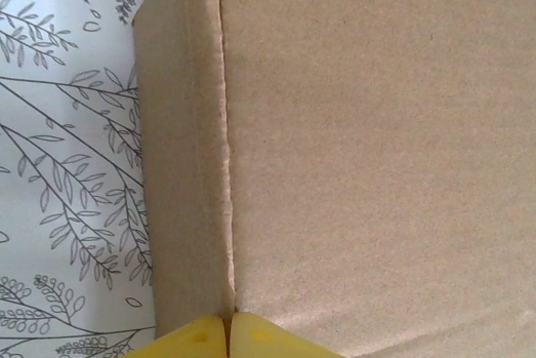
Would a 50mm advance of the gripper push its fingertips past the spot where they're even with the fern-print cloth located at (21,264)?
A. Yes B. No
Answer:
A.
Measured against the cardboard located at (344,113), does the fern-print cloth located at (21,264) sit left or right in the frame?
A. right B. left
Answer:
B.
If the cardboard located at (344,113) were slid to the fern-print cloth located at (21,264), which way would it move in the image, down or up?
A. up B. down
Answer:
B.
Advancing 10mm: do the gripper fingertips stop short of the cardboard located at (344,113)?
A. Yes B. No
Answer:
A.
